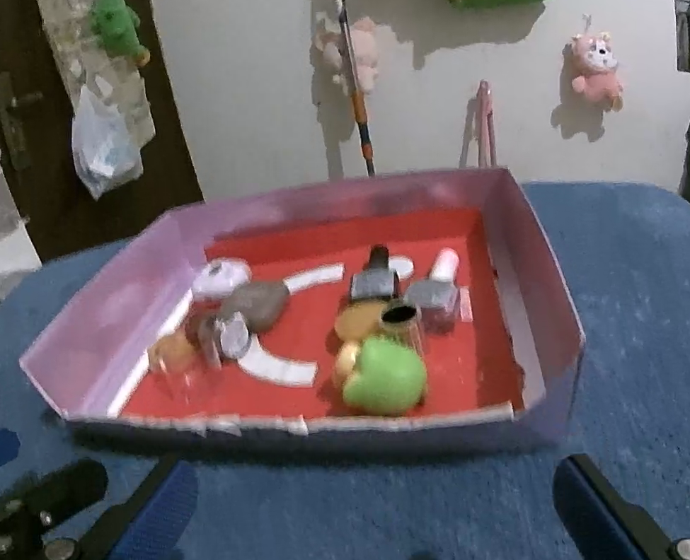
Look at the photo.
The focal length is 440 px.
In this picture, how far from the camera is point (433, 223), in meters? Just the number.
0.358
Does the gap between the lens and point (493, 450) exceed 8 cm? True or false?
true
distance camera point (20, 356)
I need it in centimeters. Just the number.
37.5
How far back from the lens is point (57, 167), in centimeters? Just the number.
92.3
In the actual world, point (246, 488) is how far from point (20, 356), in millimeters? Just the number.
357
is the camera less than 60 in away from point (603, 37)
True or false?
true
